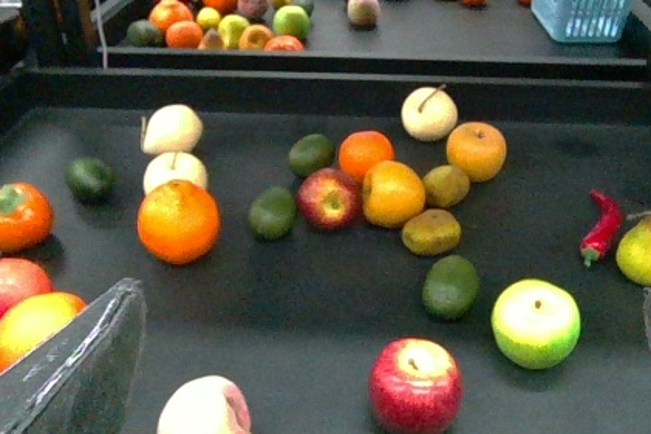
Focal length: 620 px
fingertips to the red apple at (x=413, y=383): Right by 0.053 m; down by 0.345 m; forward by 0.279 m
